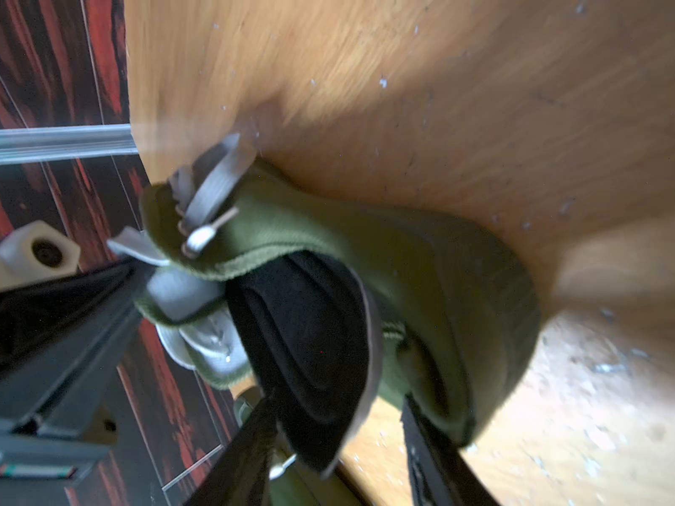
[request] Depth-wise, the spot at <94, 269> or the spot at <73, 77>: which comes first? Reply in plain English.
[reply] The nearer one is the spot at <94, 269>.
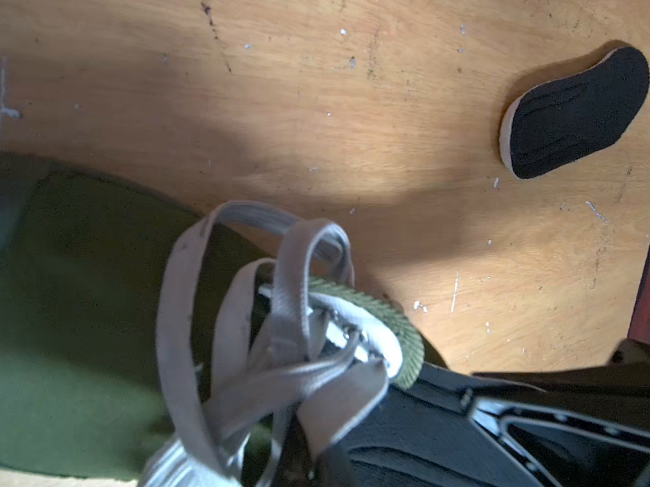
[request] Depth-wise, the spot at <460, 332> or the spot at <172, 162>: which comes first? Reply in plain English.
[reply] The nearer one is the spot at <172, 162>.
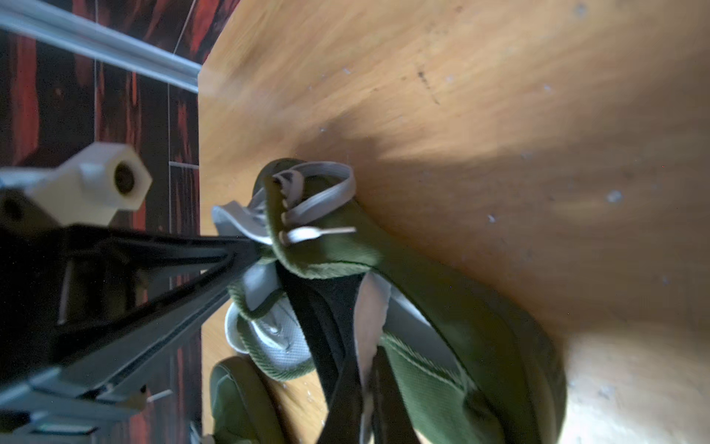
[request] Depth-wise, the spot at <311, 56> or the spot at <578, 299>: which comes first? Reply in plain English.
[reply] The nearer one is the spot at <578, 299>.
